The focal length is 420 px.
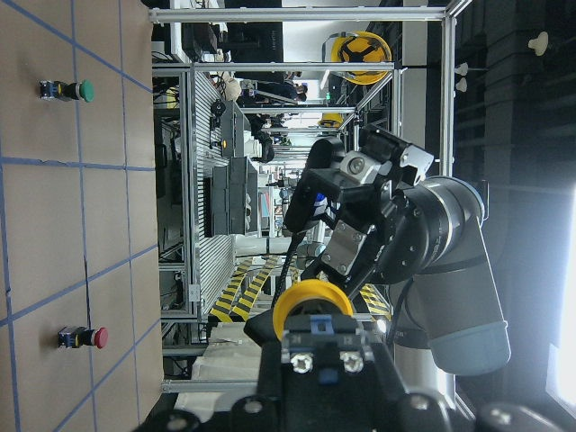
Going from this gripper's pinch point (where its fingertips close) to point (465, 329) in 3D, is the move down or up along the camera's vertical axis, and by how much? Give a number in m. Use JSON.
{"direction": "down", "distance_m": 0.047}

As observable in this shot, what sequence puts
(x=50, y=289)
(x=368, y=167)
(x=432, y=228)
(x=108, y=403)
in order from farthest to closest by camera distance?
(x=108, y=403)
(x=50, y=289)
(x=432, y=228)
(x=368, y=167)

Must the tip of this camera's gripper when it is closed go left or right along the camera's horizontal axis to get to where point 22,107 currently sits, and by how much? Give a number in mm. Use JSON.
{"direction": "left", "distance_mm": 437}

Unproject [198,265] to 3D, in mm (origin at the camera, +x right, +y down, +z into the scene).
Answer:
(-425, 223, 1926)

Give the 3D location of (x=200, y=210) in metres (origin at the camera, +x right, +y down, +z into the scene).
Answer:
(-0.427, -0.036, 1.975)

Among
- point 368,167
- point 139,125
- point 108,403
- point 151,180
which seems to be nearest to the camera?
point 368,167

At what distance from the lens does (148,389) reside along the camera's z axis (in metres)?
1.24

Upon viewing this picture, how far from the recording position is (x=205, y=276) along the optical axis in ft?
6.80

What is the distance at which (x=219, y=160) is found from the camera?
2379mm

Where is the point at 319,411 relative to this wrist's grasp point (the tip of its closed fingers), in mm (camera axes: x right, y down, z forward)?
(-5, -6, -50)

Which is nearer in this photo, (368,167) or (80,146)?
(368,167)

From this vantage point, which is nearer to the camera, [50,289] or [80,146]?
[50,289]

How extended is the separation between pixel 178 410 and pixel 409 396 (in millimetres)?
58

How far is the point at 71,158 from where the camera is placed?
2.656 feet

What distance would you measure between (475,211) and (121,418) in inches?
39.88

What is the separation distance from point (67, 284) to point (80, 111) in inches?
13.64

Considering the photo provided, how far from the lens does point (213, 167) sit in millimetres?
2194

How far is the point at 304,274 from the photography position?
291mm

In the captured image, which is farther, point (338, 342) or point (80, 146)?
point (80, 146)

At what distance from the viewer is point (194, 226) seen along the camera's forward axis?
1866 millimetres

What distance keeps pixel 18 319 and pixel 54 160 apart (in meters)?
0.28

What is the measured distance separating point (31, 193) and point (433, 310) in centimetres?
64.1

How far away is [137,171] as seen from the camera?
3.780 ft

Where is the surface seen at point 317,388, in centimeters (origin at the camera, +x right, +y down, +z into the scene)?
(0.8, 5.0, 12.2)

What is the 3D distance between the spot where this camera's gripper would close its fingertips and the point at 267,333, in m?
0.11

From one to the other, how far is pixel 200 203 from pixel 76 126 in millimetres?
1158

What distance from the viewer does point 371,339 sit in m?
0.14
